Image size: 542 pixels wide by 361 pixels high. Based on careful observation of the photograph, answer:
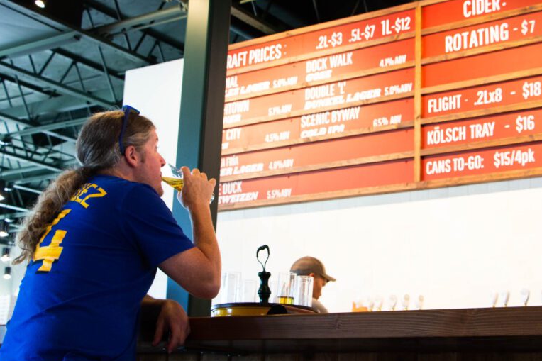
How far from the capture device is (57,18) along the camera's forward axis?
7878 millimetres

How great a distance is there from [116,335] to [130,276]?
16 centimetres

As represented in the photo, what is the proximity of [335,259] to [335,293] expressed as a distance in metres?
0.24

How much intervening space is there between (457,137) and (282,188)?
1.39 meters

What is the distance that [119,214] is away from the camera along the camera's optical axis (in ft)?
7.10

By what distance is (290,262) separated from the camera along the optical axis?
5.96 m

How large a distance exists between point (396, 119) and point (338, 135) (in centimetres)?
47

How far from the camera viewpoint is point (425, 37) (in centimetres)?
537

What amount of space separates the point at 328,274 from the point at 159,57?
533cm

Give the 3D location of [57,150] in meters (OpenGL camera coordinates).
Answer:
(-3.67, 0.53, -13.94)

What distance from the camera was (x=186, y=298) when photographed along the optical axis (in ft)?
10.3

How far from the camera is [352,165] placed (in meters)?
5.49

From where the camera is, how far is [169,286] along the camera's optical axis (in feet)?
10.5

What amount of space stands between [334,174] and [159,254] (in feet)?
11.6

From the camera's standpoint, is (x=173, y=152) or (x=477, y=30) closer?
(x=477, y=30)

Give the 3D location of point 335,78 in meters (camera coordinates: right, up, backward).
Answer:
(0.47, 0.74, -5.77)

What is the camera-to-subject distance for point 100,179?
90.6 inches

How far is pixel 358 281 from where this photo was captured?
5.63m

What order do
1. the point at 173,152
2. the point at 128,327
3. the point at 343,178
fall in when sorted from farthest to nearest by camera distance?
the point at 173,152 > the point at 343,178 > the point at 128,327

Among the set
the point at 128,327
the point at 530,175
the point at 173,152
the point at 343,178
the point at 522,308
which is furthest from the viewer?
the point at 173,152

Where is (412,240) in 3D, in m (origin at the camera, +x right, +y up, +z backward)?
(0.96, -0.40, -5.42)

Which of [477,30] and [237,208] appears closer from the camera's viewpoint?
[477,30]
